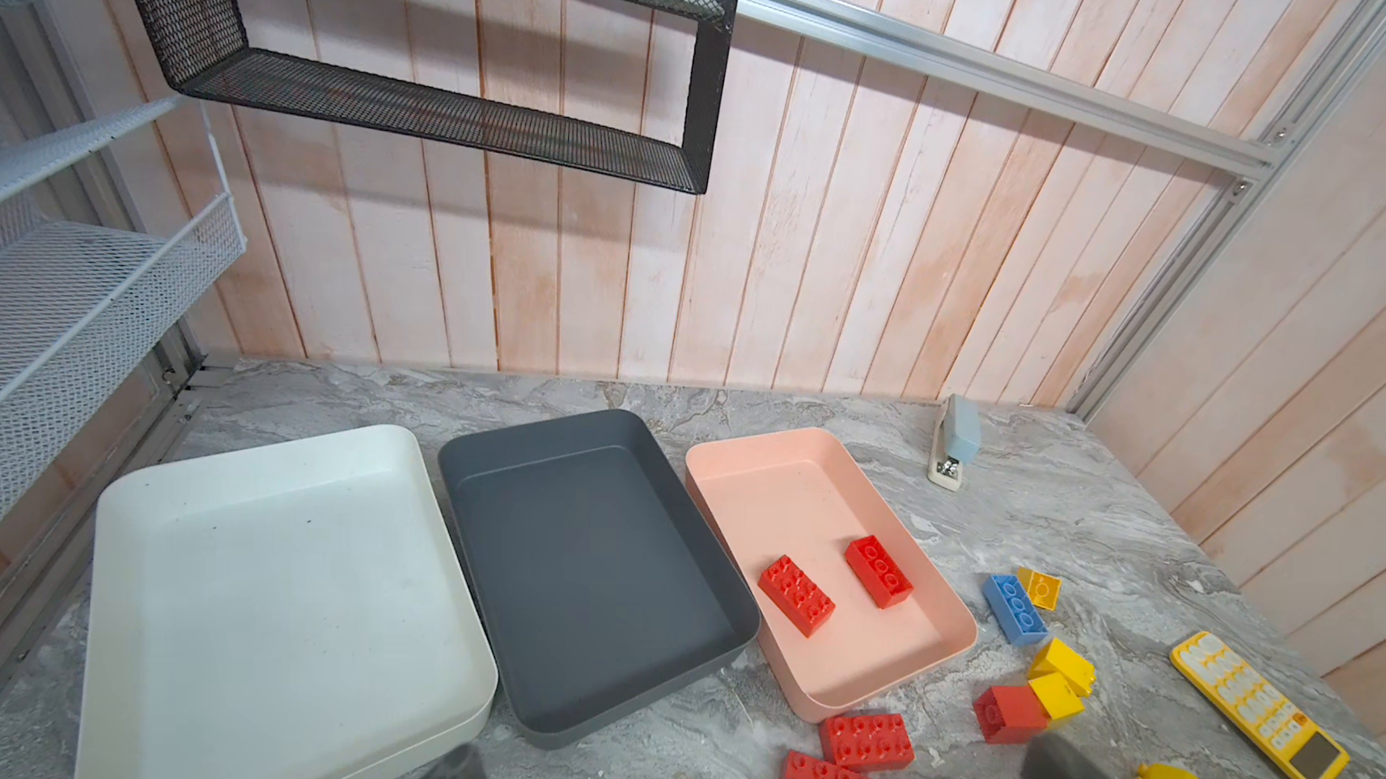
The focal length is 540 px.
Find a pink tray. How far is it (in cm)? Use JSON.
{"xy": [800, 480], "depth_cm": 60.8}
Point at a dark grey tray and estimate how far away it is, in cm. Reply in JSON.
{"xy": [582, 564], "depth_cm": 46.3}
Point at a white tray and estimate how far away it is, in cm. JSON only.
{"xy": [245, 631], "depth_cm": 36.5}
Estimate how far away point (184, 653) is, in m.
0.35
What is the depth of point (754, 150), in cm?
57.4
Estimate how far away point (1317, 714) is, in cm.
56.5
